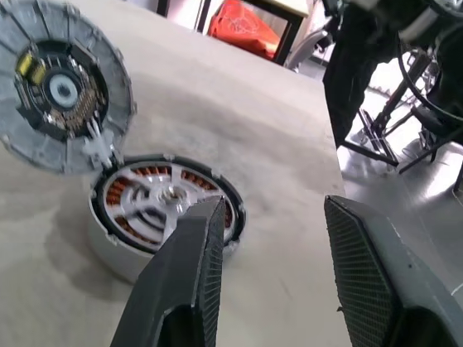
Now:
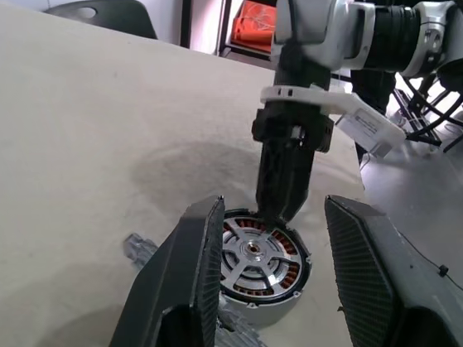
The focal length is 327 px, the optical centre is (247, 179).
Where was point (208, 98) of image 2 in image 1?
[178, 65]
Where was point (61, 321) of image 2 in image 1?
out of view
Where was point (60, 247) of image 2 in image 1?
out of view
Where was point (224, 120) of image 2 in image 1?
[194, 89]
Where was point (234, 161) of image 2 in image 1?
[201, 130]
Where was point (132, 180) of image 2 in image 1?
hidden
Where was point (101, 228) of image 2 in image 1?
[15, 179]
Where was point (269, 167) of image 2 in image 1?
moved
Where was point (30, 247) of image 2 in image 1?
out of view
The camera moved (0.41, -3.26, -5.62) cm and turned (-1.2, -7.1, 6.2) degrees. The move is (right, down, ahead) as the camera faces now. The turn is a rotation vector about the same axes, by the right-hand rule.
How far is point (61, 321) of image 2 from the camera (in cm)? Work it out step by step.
Match in image 1: out of view, so can't triangulate
Estimated depth ≈ 21.3 cm
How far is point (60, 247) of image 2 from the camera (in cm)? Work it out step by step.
Match in image 1: out of view, so can't triangulate
Estimated depth ≈ 25.6 cm
